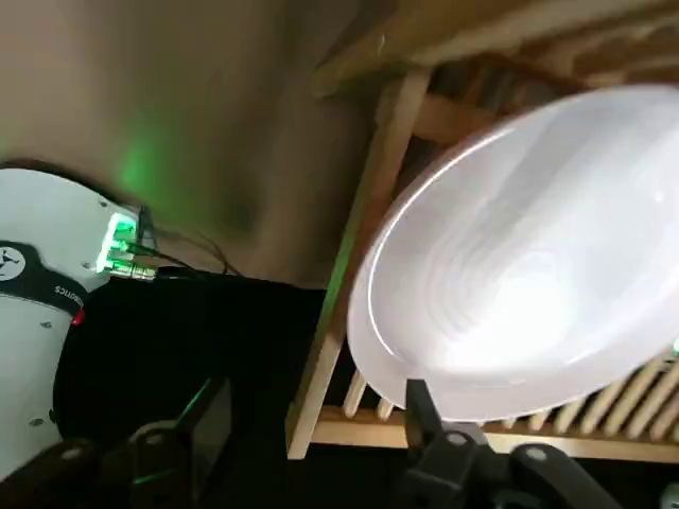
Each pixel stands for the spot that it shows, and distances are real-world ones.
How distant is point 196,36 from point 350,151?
0.17 metres

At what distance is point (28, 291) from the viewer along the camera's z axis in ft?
1.40

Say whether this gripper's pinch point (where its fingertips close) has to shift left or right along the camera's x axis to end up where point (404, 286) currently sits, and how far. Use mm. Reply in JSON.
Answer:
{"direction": "right", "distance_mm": 38}

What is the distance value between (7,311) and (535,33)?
0.51 metres

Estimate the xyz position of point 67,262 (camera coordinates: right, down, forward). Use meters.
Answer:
(-0.312, 0.002, 0.464)

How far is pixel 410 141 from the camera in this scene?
174mm

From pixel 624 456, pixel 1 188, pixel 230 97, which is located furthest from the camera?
pixel 1 188

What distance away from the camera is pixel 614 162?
16.3cm

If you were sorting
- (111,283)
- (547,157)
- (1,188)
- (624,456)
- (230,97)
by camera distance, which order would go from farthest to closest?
1. (111,283)
2. (1,188)
3. (230,97)
4. (624,456)
5. (547,157)

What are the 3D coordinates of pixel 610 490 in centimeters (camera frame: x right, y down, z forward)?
(31.0, 26.5, 47.0)

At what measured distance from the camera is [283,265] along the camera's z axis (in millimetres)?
678

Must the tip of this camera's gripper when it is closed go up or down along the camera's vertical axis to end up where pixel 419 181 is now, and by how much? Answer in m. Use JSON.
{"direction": "up", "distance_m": 0.080}

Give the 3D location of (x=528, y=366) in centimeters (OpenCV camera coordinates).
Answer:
(10.8, 6.1, 23.6)

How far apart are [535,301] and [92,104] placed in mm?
403

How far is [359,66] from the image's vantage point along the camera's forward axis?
195 mm

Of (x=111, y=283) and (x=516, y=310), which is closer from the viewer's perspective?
(x=516, y=310)

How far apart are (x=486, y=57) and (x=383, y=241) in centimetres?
8.1

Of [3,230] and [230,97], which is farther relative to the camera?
[3,230]

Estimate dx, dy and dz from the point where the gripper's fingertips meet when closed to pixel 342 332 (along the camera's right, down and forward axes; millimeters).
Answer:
(9, -17, 36)

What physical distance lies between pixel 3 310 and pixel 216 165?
0.26m

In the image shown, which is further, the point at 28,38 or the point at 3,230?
the point at 3,230

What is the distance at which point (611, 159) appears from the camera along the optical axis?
162 mm

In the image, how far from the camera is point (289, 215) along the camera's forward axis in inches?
21.02

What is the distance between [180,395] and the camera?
0.58 meters

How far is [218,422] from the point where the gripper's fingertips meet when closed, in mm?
39

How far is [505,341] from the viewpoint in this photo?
0.747ft

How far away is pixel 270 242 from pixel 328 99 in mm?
290
